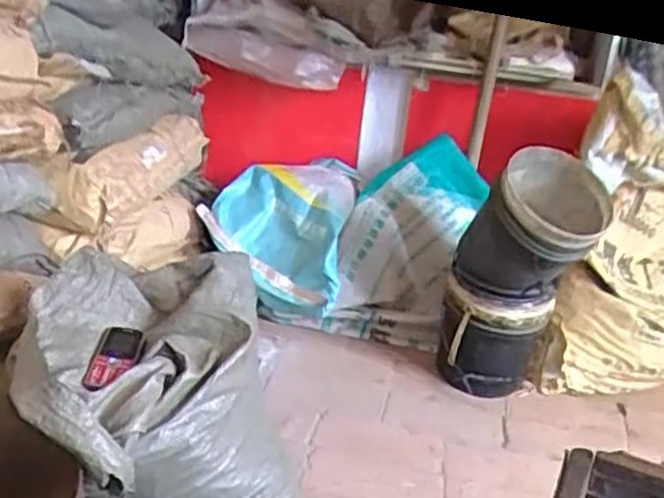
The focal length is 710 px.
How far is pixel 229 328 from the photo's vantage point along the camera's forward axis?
968 millimetres

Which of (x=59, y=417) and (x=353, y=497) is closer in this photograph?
(x=59, y=417)

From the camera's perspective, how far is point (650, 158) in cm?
161.0

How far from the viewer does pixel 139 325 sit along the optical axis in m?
1.005

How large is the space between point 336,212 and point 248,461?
2.017 ft

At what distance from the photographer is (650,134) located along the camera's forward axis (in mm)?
1614

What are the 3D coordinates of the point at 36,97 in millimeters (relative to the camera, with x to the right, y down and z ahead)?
(-456, -234, 1108)

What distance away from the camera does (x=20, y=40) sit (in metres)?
1.037

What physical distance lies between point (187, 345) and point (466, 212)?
85.4cm

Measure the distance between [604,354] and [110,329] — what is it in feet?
3.421

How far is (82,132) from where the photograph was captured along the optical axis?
1.165m

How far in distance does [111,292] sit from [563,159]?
0.833m

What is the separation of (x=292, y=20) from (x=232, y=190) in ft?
1.332

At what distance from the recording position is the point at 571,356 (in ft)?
5.030

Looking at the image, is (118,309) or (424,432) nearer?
(118,309)

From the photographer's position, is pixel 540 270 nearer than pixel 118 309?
No

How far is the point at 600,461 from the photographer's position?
0.436 metres

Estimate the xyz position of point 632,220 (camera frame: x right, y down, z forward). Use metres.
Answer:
(0.707, -0.066, 1.660)

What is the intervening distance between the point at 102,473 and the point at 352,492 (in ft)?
1.671

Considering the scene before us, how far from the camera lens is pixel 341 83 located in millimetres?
1486

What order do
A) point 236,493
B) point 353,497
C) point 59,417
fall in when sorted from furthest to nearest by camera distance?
point 353,497
point 236,493
point 59,417

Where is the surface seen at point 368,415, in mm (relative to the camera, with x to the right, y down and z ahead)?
(76, 347, 1480)

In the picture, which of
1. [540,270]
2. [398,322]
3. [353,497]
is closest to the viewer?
[353,497]
